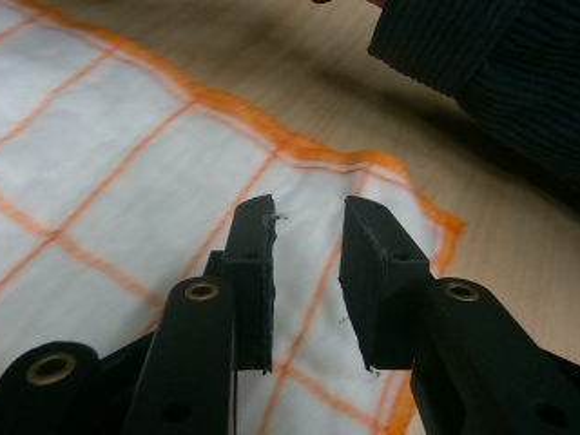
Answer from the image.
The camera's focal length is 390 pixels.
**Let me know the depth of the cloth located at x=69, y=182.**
Approximately 15.1 cm.

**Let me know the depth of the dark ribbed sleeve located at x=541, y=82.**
Approximately 16.4 cm.

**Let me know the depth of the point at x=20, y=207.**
Approximately 14.1 cm.

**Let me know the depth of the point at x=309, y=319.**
Approximately 14.6 cm.

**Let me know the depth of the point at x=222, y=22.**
Approximately 22.5 cm.

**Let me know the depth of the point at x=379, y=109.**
Approximately 21.8 cm.

